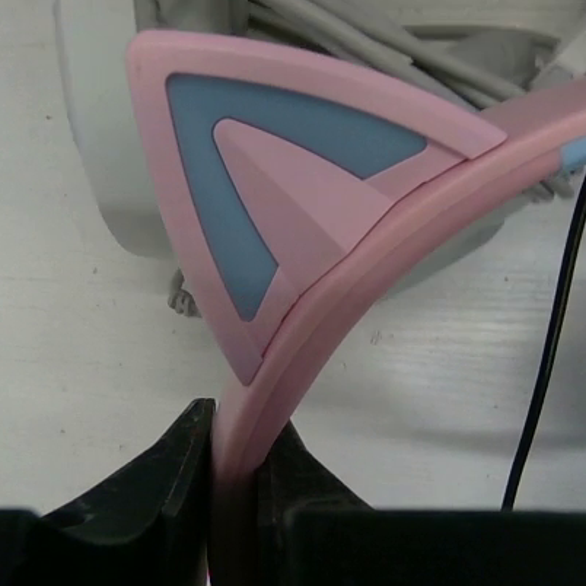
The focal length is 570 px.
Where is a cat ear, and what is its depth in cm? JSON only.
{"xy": [282, 149], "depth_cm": 8.1}
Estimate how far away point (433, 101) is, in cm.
7.9
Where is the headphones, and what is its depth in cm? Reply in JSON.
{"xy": [311, 177], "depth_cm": 8.3}
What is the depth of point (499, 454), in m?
0.255
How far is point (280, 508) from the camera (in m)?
0.080
